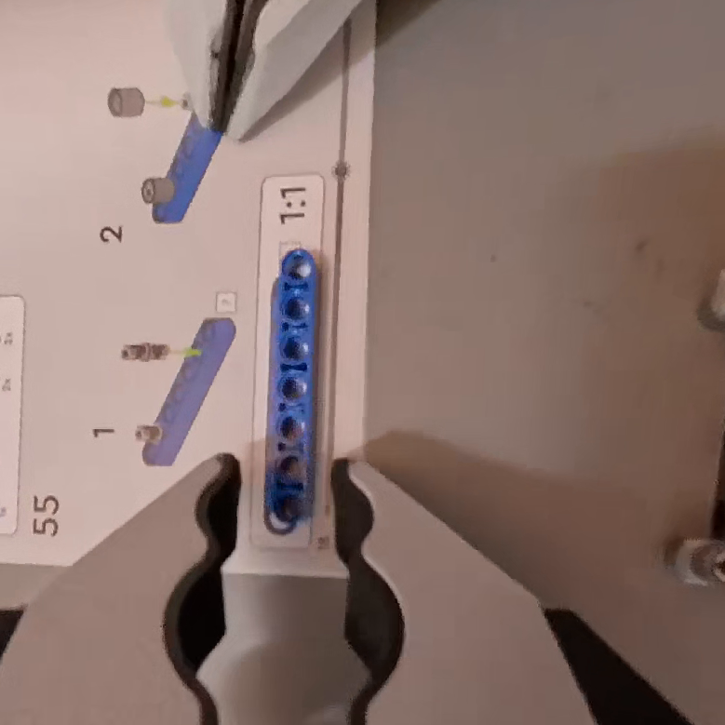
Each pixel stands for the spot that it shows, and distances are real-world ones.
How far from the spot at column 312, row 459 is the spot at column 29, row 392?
6.8 cm
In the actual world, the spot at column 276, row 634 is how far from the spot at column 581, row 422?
7.7 cm
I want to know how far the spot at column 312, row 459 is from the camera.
15.8 cm
